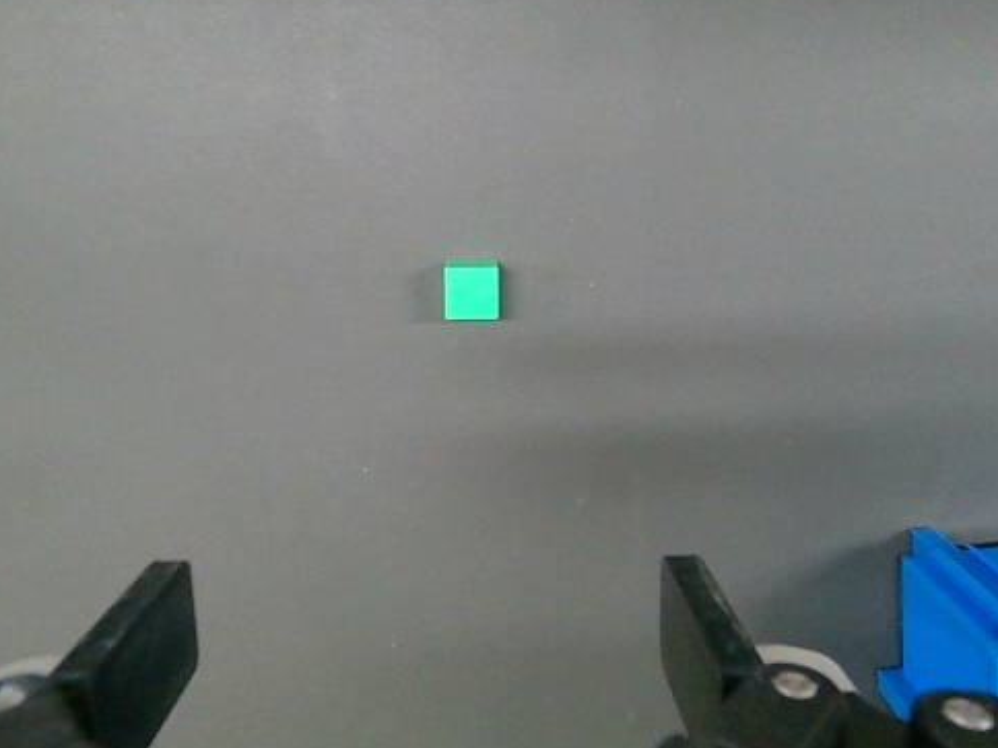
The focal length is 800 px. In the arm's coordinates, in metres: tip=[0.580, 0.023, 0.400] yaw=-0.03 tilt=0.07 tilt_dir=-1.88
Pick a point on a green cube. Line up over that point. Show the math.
Green cube: at (471, 281)
Spot straight below the gripper: (476, 313)
Offset right in the image ~ -0.004 m
Offset up in the image ~ 0.022 m
Image right, in the arm's axes = (cos(yaw), sin(yaw)) = (cos(-0.03), sin(-0.03)) = (1.000, -0.030)
Image up, in the arm's axes = (-sin(yaw), cos(yaw)) = (0.030, 1.000)
Move = offset right * image right + offset up * image up = -0.004 * (1.000, -0.030) + 0.022 * (0.030, 1.000) = (-0.003, 0.022) m
New position = tip + move = (0.580, 0.023) + (-0.003, 0.022) = (0.577, 0.045) m
Distance to move = sqrt((-0.003)**2 + 0.022**2) = 0.022 m
Already lined up (within 0.02 m)? 0.022 >= 0.02, so no
